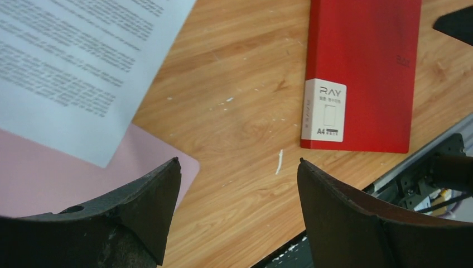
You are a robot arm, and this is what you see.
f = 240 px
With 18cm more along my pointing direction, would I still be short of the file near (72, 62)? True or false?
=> false
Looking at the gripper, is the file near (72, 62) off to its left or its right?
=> left
